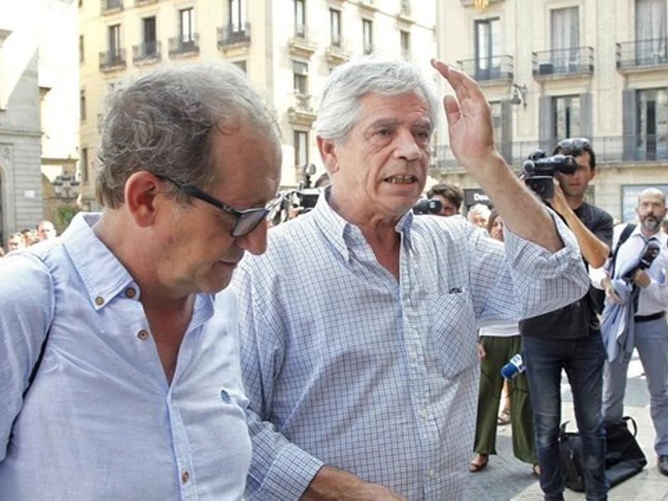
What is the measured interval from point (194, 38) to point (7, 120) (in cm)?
1033

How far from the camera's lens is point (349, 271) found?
222cm

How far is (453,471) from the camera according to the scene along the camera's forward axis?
219cm

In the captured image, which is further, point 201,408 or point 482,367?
point 482,367

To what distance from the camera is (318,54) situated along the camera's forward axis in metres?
36.5

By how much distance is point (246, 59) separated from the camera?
35157 millimetres

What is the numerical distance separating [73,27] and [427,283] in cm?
3553

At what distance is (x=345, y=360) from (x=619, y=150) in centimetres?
2690

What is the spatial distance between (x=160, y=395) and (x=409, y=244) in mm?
1028

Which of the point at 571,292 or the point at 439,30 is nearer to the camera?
the point at 571,292

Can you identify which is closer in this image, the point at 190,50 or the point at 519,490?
the point at 519,490

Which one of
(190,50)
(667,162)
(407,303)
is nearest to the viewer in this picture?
(407,303)

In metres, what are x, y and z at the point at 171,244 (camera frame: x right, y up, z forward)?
(-0.28, 0.01, 1.46)

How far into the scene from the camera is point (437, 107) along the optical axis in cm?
238

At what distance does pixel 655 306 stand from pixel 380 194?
376 centimetres

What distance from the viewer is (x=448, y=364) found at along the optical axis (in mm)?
2226

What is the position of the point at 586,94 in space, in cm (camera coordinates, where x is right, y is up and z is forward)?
(837, 516, 2809)

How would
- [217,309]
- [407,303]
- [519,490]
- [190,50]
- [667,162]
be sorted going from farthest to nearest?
[190,50], [667,162], [519,490], [407,303], [217,309]

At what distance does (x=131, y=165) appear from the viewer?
1426 mm

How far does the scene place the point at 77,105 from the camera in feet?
116

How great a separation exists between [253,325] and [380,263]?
386 mm

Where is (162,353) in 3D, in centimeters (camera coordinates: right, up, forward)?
(-31, -19, 156)

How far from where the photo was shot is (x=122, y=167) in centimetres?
144
